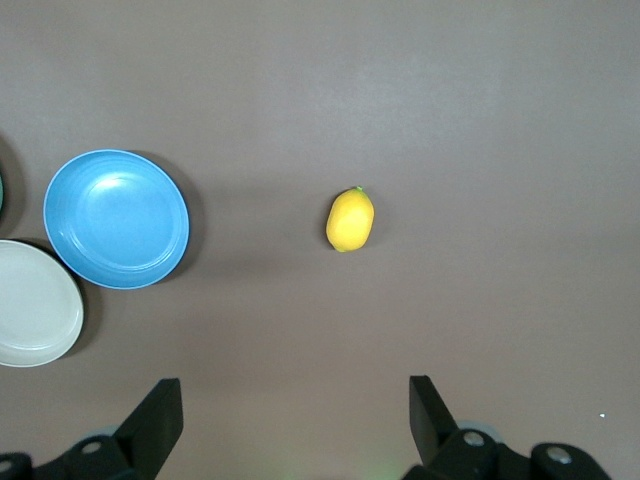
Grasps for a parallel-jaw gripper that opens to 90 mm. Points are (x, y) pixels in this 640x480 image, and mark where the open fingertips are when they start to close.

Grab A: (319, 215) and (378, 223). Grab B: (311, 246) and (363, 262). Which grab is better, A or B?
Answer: A

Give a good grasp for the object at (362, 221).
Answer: [[322, 211], [375, 228]]

